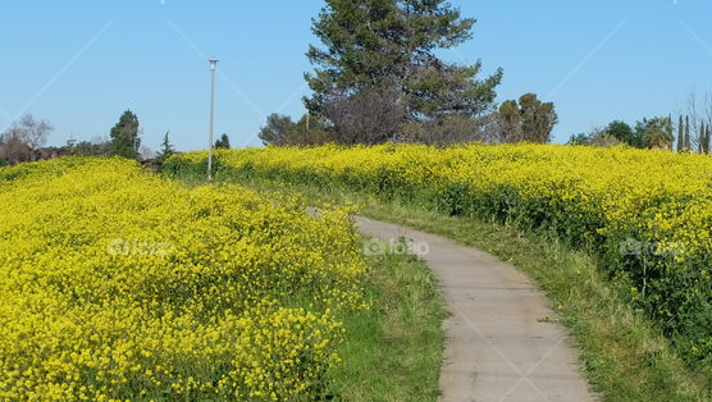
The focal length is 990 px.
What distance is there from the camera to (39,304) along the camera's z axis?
11.5 metres

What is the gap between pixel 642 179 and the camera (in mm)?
17615

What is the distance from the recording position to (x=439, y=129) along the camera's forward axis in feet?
194

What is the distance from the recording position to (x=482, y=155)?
27870 millimetres

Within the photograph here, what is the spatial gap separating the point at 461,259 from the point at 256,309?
19.7 ft

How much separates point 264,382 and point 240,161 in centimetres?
3261

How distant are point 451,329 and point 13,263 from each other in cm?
670

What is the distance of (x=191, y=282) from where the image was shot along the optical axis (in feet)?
43.2

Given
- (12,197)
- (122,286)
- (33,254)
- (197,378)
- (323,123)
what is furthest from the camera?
(323,123)

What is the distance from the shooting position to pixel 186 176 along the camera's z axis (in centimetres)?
4473

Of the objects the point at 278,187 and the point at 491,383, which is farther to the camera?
the point at 278,187

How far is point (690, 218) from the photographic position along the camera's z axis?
12947mm

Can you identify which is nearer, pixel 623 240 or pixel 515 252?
pixel 623 240

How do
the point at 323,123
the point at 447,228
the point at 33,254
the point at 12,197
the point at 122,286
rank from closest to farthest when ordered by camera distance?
the point at 122,286, the point at 33,254, the point at 447,228, the point at 12,197, the point at 323,123

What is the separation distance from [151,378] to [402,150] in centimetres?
2409

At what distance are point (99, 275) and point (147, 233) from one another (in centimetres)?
239

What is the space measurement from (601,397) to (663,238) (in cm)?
346

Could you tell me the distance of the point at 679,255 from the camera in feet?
37.6

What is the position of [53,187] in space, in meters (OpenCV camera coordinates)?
(-8.68, -0.38, 28.58)

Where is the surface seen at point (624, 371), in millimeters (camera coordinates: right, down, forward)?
(2829, 1802, 10391)

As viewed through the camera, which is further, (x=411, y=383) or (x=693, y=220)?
(x=693, y=220)

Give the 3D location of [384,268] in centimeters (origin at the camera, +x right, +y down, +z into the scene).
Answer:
(46, 107, 1574)

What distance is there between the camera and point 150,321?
35.4ft
